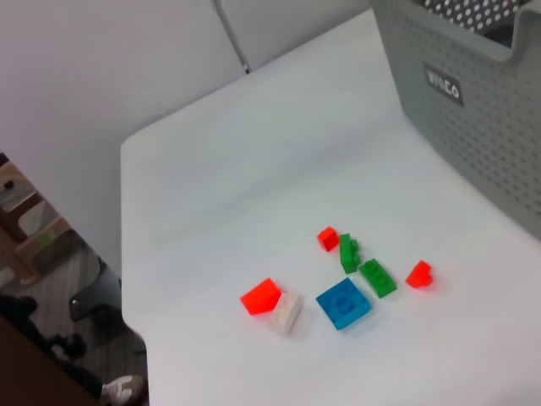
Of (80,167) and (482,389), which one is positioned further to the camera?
(80,167)

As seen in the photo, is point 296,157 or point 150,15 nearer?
point 296,157

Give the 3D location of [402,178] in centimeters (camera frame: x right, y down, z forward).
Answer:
(11.9, -2.5, 47.9)

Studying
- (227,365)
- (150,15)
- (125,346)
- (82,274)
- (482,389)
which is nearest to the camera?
(482,389)

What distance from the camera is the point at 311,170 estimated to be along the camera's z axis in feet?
1.793

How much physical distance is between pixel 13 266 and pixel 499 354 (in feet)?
6.336

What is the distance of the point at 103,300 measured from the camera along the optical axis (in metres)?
1.493

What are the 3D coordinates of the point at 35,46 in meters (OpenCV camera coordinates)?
(-0.324, -0.215, 0.696)

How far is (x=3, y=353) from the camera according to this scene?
0.982m

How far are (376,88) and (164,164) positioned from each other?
29.3cm

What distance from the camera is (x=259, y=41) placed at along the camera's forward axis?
30.15 inches

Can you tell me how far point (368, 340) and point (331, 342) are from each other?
0.094 ft

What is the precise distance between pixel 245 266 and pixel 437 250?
175 millimetres

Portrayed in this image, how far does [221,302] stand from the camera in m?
0.462

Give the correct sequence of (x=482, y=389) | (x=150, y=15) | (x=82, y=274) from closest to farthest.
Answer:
(x=482, y=389) → (x=150, y=15) → (x=82, y=274)

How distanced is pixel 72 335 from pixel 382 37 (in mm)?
1365

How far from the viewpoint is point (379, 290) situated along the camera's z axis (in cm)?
39.2

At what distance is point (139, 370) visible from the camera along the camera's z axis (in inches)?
54.52

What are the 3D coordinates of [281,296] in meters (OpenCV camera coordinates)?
(0.004, 0.075, 0.423)

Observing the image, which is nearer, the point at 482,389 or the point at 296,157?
the point at 482,389

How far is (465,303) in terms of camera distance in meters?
0.364

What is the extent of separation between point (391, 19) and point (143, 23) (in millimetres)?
417

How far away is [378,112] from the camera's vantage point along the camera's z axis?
57.2 cm
